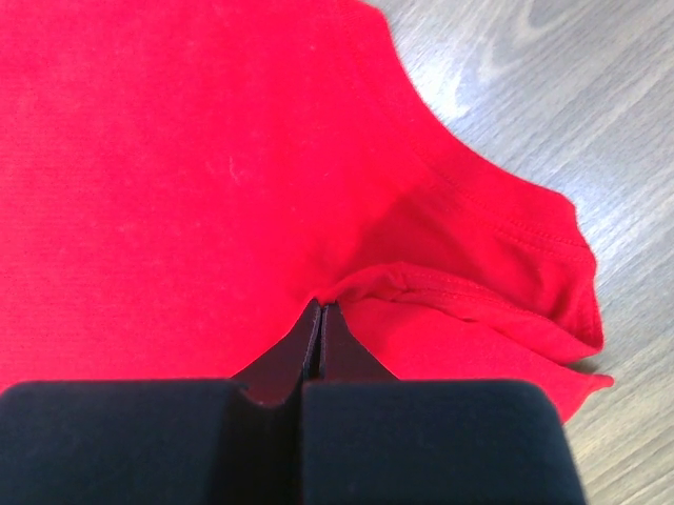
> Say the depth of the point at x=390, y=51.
7.5 inches
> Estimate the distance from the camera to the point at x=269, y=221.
8.5 inches
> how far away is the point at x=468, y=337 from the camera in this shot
8.4 inches
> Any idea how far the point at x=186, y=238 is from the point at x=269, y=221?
1.9 inches
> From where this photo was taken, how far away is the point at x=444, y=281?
8.2 inches
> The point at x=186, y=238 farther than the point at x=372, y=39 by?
1.4 inches
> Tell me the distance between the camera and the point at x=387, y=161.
7.9 inches
